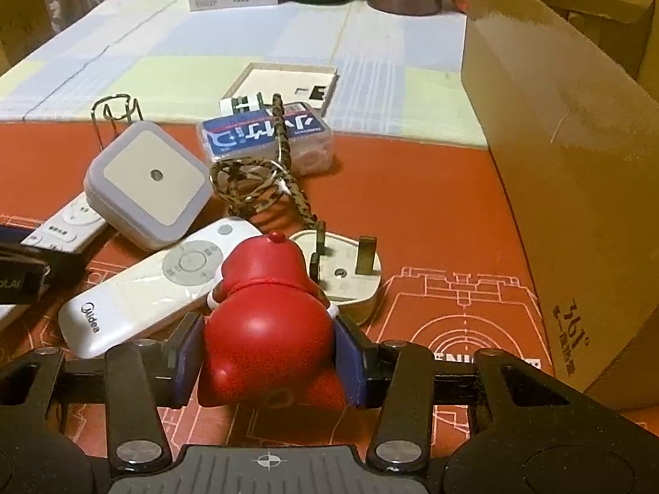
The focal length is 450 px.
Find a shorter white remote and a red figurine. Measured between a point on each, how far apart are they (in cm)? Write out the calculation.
Shorter white remote: at (149, 295), depth ~ 20.9 cm
Red figurine: at (267, 333), depth ~ 12.1 cm
Gap in the image plane ~ 5.8 cm
Depth gap = 20.9 - 12.1 = 8.8 cm
Distance = sqrt(gap in the image plane**2 + depth gap**2) = sqrt(5.8**2 + 8.8**2) = 10.5 cm
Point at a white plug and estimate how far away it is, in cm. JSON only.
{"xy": [343, 266], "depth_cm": 20.4}
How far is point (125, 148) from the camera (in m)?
0.241
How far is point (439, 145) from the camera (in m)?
0.312
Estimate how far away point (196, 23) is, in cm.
54.7
